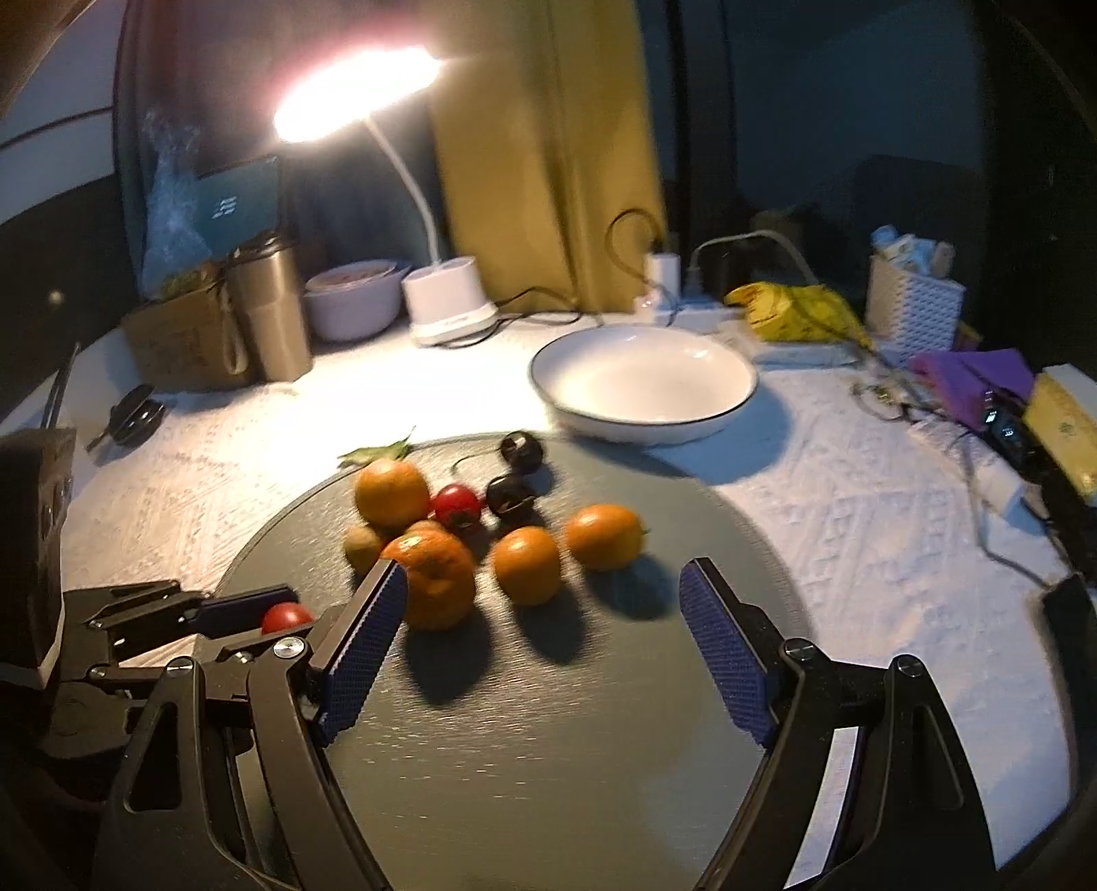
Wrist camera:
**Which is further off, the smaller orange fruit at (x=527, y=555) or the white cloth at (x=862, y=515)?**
white cloth

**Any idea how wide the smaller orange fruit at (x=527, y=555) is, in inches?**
1.1

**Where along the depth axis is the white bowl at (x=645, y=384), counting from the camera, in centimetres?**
33.9

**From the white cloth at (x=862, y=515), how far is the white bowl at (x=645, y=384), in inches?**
7.8

